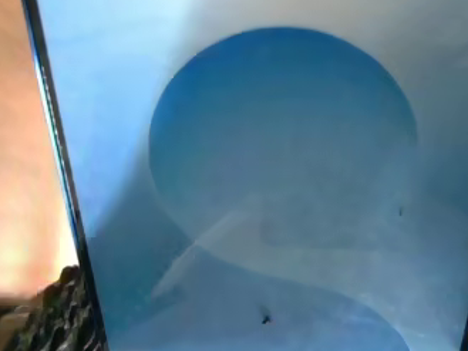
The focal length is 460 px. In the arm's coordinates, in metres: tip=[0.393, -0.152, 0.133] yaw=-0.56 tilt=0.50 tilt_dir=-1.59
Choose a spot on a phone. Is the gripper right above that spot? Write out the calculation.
Phone: pixel (289, 17)
Where the gripper would land: (283, 293)
Error right in the picture ~ 0.007 m
Error up in the picture ~ 0.053 m
Picture right, in the arm's axes = (cos(yaw), sin(yaw)) = (cos(-0.56), sin(-0.56)) = (0.847, -0.531)
Picture up, in the arm's axes = (-sin(yaw), cos(yaw)) = (0.531, 0.847)
Move = error right * picture right + error up * picture up = 0.007 * (0.847, -0.531) + 0.053 * (0.531, 0.847) = (0.034, 0.041) m
Target = tip + move = (0.393, -0.152) + (0.034, 0.041) = (0.427, -0.111) m
Distance to move = sqrt(0.034**2 + 0.041**2) = 0.053 m
Lined up (within 0.02 m)? 0.053 >= 0.02, so no
